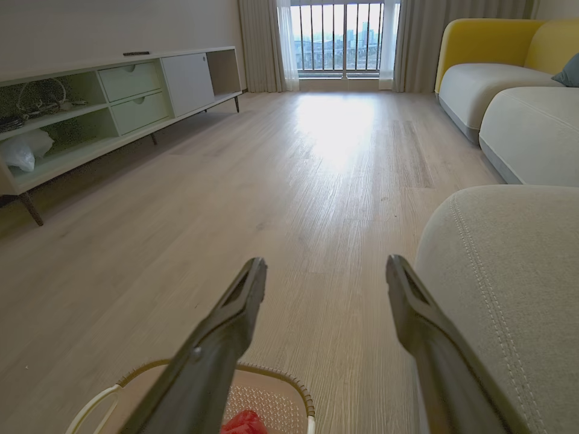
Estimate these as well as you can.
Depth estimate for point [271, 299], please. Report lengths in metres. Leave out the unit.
0.765
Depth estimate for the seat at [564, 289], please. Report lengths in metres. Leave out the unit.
0.246
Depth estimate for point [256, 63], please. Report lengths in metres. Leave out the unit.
3.484
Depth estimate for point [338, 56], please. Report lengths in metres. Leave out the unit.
3.422
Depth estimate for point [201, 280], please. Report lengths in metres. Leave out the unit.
0.857
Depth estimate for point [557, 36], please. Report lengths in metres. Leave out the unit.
1.664
